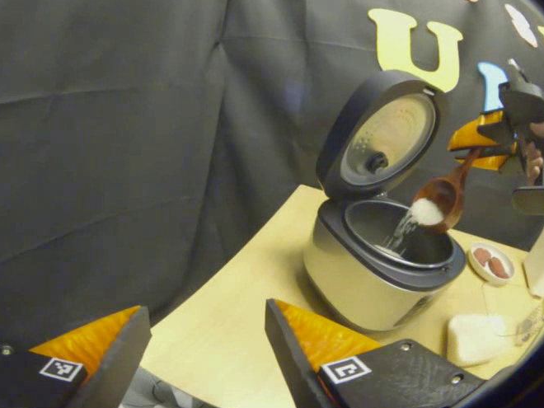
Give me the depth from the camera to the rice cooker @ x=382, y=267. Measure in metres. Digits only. 0.336
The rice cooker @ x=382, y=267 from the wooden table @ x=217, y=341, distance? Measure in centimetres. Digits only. 26.5
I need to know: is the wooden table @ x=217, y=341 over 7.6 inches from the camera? Yes.
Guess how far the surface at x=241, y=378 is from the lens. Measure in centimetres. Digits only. 29.0
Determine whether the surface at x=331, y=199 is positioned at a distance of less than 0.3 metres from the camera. No.
